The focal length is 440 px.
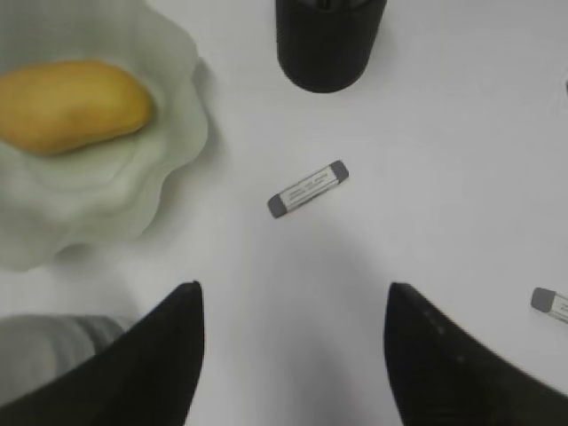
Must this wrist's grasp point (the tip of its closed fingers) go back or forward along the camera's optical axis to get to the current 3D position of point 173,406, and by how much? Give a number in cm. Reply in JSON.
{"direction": "back", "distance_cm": 2.4}

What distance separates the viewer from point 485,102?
355 millimetres

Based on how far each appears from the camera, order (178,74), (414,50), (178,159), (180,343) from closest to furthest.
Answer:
(180,343), (178,159), (178,74), (414,50)

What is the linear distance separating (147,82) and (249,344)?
220mm

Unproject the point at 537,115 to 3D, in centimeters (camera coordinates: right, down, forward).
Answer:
(20.2, -6.5, 35.1)

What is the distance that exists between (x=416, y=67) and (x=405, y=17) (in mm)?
48

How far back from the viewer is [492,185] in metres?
0.34

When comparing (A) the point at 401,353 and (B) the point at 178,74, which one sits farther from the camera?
(B) the point at 178,74

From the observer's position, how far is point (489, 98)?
356mm

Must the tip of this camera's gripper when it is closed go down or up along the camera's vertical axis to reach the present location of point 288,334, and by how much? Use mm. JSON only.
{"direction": "down", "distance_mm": 62}

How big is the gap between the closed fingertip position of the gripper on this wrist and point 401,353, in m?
0.03

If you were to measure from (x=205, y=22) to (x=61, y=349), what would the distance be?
0.930ft

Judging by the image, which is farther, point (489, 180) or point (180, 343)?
point (489, 180)

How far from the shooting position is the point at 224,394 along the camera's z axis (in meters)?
0.30

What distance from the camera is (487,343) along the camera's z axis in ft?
1.01

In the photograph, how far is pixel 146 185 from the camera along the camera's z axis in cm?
30.5

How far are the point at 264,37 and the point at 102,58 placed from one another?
135mm

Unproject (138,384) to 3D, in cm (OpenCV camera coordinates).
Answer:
(-2.5, 3.2, 7.5)

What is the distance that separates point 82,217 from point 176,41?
0.15 m

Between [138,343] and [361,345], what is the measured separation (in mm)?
249

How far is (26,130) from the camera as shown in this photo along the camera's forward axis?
0.30 metres

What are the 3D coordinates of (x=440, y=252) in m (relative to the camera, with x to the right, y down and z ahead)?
(0.115, 0.041, 0.324)

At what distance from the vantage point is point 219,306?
0.32 m

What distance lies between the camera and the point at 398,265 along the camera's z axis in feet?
1.06

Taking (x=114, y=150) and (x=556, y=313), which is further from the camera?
(x=114, y=150)

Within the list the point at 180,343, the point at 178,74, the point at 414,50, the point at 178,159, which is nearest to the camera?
the point at 180,343

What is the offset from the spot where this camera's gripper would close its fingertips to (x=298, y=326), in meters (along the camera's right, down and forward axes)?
(0.007, 0.057, 0.192)
